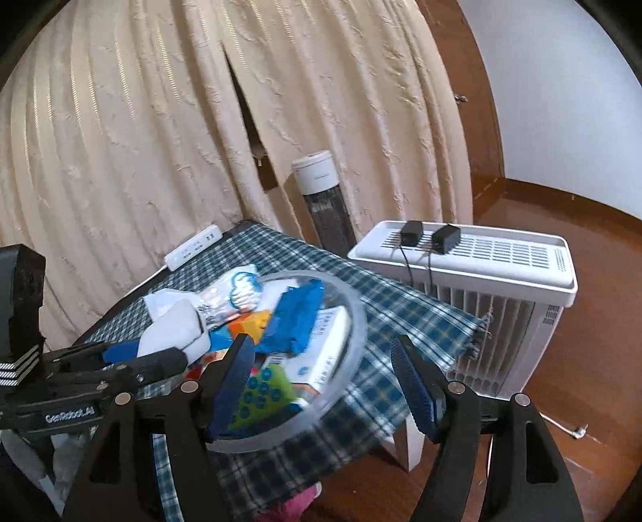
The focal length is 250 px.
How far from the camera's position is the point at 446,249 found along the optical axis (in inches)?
18.86

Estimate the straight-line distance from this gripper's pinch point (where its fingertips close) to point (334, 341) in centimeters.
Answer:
7.2

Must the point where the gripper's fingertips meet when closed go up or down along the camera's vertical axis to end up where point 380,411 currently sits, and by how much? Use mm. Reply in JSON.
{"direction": "down", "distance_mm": 67}

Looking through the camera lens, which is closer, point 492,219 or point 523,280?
point 523,280

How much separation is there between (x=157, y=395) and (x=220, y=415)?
26.7cm

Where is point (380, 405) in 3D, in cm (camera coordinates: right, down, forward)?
(4.4, 10.1, 16.4)

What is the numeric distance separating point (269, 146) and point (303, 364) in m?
0.644

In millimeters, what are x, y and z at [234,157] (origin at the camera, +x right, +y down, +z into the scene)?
(-229, -304, 574)

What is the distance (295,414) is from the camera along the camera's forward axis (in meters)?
0.155

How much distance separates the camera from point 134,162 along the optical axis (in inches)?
18.74

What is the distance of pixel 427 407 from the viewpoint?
67 millimetres

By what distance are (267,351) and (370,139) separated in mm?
820

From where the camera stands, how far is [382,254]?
0.572m

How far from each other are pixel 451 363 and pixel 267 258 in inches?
13.97

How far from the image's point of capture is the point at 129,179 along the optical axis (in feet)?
1.591

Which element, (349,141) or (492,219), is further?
(492,219)

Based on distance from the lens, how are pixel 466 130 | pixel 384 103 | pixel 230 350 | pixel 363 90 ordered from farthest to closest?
pixel 466 130 → pixel 384 103 → pixel 363 90 → pixel 230 350

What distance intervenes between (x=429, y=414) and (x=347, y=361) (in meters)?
0.113

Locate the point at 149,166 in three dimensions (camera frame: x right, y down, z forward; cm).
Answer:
(-46.7, -28.6, 50.7)

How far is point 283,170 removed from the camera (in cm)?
68.8

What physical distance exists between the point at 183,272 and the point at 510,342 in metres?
0.848

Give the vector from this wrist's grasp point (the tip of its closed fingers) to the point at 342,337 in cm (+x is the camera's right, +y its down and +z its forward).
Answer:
(1.7, 1.8, 7.4)

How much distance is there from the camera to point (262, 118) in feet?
1.991

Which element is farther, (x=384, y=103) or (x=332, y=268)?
(x=384, y=103)

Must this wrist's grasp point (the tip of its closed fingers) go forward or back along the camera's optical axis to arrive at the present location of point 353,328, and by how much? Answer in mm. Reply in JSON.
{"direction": "forward", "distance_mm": 70}

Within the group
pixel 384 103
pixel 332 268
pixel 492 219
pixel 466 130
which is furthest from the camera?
pixel 492 219

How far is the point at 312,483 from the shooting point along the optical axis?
127mm
